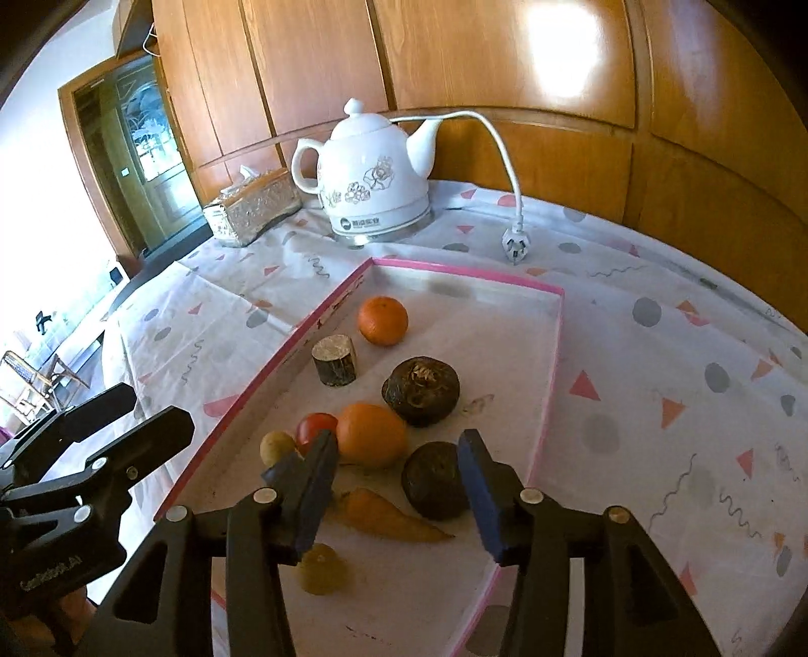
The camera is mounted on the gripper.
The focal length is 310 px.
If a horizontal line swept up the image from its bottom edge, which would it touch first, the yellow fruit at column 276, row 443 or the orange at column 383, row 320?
the yellow fruit
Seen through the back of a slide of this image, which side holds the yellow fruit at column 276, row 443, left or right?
right
